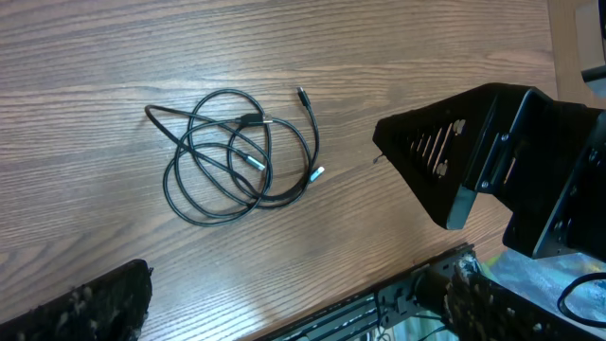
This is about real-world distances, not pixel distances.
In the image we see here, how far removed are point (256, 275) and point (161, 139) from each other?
222 mm

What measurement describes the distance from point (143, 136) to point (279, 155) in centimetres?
17.8

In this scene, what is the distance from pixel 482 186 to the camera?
0.13 meters

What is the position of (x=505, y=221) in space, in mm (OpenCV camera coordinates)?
(445, 111, 675)

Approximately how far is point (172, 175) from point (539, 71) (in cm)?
84.1

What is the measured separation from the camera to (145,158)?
0.37m

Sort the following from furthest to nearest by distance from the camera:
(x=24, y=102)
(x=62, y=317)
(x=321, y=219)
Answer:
(x=321, y=219), (x=24, y=102), (x=62, y=317)

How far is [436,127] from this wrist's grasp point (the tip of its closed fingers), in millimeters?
107

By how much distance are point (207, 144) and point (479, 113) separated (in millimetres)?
337

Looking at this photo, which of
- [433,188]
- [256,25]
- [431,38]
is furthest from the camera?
[431,38]

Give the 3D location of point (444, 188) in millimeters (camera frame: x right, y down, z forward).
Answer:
(65, 8, 141)

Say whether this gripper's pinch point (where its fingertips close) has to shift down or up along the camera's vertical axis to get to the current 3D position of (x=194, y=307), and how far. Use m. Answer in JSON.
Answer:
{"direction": "down", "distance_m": 0.144}

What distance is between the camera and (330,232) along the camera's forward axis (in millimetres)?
486

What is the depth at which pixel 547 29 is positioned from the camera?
2.441 feet

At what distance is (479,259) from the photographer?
0.64 metres

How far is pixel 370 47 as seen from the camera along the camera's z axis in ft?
1.70

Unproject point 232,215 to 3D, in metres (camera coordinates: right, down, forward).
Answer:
(-0.096, 0.060, 0.414)

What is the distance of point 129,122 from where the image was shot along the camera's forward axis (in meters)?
0.36

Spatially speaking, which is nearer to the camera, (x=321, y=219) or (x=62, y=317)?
(x=62, y=317)

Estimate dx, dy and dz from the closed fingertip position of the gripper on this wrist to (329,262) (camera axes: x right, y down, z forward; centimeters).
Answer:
(4.2, 11.1, 39.0)

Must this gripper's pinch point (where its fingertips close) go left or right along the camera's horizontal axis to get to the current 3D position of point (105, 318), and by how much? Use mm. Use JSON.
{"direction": "left", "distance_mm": 48}

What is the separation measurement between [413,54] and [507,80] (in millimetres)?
278

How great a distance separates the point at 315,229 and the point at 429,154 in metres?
0.33

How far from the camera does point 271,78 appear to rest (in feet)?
1.45

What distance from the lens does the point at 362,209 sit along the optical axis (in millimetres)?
511

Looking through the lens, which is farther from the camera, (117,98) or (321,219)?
(321,219)

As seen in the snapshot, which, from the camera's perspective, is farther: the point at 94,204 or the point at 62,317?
the point at 94,204
